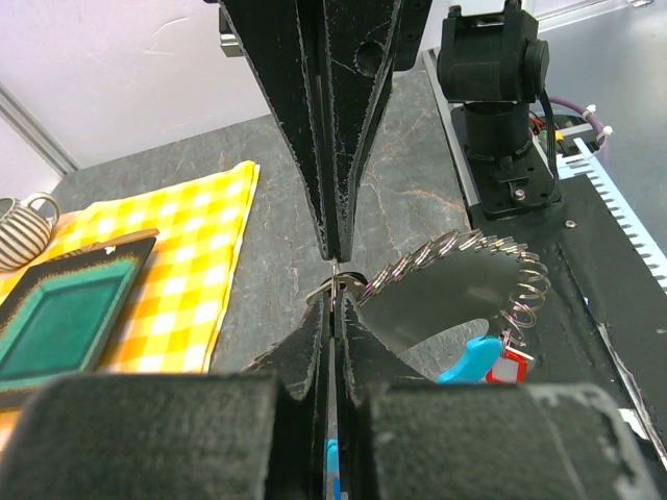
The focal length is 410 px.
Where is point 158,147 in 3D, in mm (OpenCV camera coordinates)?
(-326, -188, 734)

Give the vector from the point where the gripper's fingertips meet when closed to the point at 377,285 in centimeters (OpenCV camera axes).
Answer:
(1.7, -0.4, 1.8)

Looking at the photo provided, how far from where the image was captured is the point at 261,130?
65.6 centimetres

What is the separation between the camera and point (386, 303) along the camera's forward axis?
0.171 meters

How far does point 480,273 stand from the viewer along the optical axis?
17.5cm

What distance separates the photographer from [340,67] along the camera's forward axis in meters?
0.112

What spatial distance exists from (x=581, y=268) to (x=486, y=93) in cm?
16.7

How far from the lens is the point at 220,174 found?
1.932ft

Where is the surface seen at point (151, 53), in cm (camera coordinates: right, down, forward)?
(-30.7, -32.3, 66.2)

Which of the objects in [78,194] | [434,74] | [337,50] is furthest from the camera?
[78,194]

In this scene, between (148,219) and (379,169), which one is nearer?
(379,169)

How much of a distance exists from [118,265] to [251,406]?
534 mm

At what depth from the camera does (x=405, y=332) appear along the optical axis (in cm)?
18.4

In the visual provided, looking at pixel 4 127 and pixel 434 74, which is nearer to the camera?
pixel 434 74

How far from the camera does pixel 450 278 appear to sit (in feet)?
0.563

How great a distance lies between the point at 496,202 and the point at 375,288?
0.267 meters

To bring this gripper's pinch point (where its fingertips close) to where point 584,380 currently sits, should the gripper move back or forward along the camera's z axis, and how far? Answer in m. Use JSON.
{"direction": "forward", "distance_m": 0.123}

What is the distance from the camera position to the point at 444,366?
1.014 ft

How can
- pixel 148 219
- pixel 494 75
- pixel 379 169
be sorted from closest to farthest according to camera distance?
1. pixel 494 75
2. pixel 379 169
3. pixel 148 219

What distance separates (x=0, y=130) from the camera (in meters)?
0.716

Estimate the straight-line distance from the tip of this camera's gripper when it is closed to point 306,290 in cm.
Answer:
25.5

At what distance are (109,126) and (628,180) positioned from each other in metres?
0.815

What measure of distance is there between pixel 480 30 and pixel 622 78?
251 mm

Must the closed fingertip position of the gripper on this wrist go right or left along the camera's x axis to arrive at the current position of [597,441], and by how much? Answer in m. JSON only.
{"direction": "right", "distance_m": 0.021}

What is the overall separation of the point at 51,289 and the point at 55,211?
168mm

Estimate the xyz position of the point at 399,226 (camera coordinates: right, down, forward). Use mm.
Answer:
(62, -25, 422)

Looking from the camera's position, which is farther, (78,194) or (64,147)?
(64,147)
